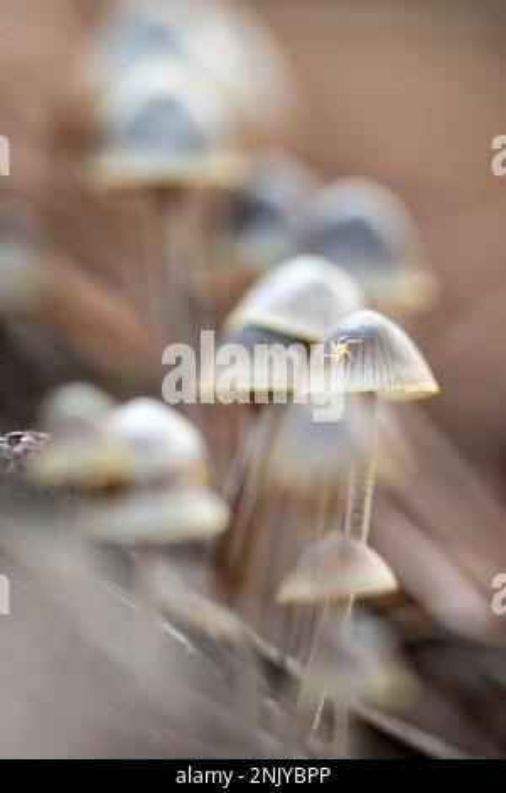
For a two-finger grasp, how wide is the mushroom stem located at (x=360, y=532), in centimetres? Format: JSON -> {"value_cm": 0.2}
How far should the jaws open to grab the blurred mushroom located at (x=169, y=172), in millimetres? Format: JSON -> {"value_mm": 21}
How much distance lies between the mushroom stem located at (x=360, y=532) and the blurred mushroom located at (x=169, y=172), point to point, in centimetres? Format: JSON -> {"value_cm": 8.4}
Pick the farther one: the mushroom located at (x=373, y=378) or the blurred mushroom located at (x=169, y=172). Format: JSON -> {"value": "blurred mushroom"}
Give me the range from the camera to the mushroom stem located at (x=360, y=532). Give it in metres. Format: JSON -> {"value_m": 0.229}
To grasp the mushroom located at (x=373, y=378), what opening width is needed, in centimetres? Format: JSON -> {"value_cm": 1.0}
